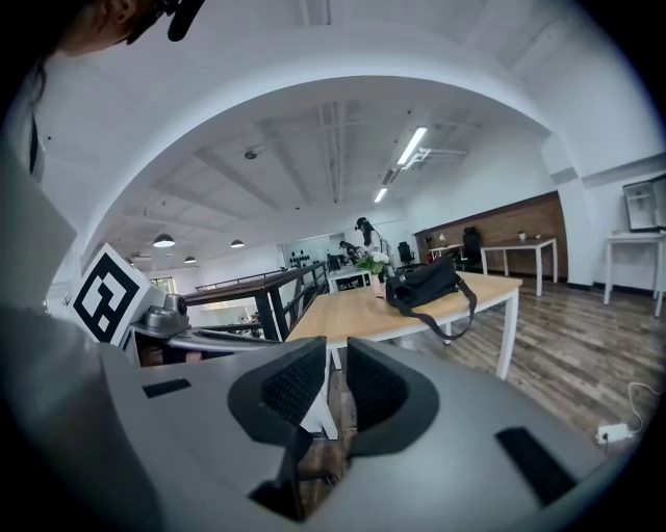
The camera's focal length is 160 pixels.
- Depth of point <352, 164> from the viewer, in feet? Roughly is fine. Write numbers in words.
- Thirteen feet
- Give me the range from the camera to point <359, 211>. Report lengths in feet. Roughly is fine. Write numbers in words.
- Nineteen feet
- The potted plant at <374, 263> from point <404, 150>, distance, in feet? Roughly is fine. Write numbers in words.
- Ten feet
